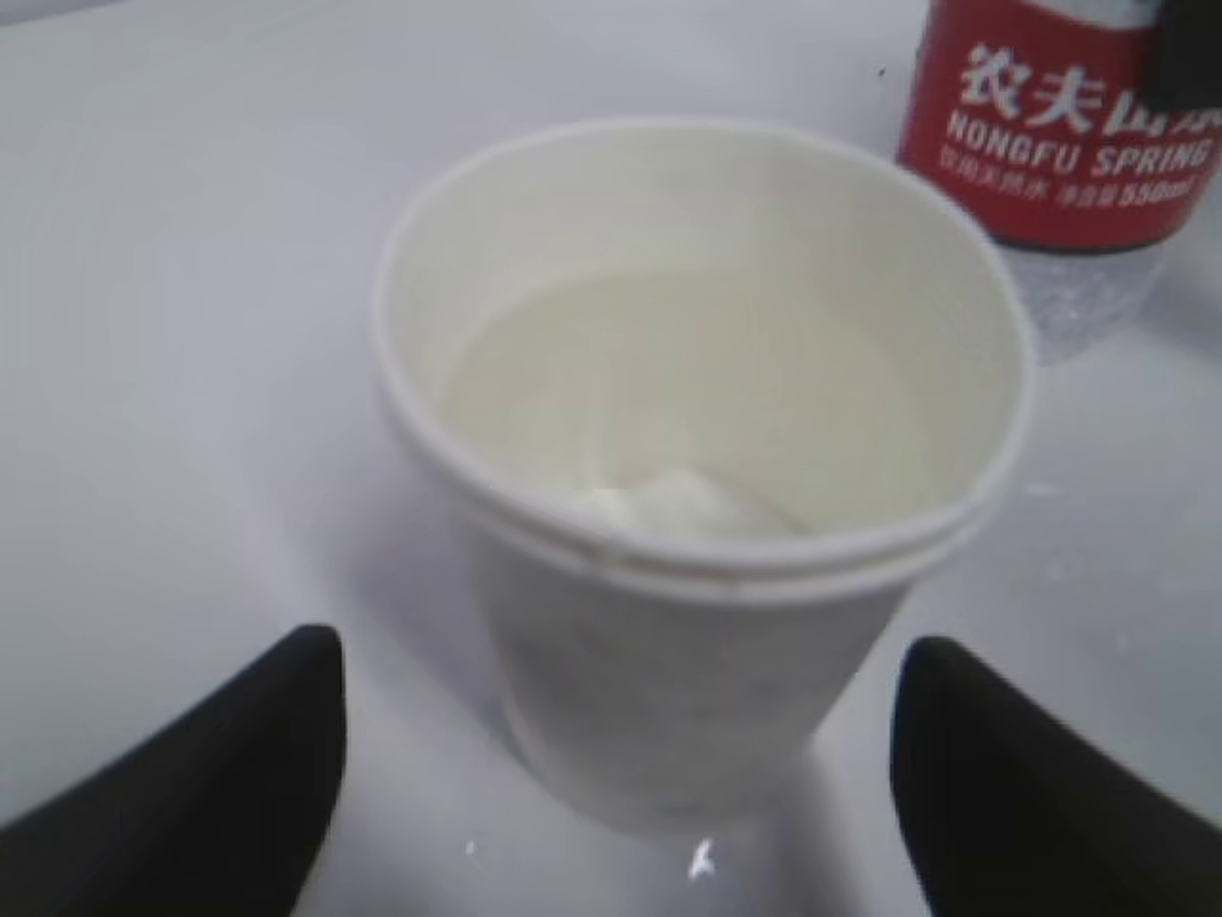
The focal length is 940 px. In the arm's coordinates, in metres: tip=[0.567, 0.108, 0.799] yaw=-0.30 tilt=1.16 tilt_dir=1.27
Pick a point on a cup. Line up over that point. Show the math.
Cup: pixel (707, 480)
Spot straight below the gripper: (626, 776)
Offset right in the picture ~ 0.016 m
Offset up in the picture ~ 0.054 m
Picture right, in the arm's axes = (cos(yaw), sin(yaw)) = (cos(-0.30), sin(-0.30)) = (0.955, -0.296)
Picture up, in the arm's axes = (-sin(yaw), cos(yaw)) = (0.296, 0.955)
Move = offset right * picture right + offset up * picture up = 0.016 * (0.955, -0.296) + 0.054 * (0.296, 0.955) = (0.031, 0.047) m
New position = tip + move = (0.567, 0.108) + (0.031, 0.047) = (0.598, 0.155) m
Distance to move = sqrt(0.031**2 + 0.047**2) = 0.056 m
Lined up to begin with (within 0.02 m)? 0.056 >= 0.02, so no
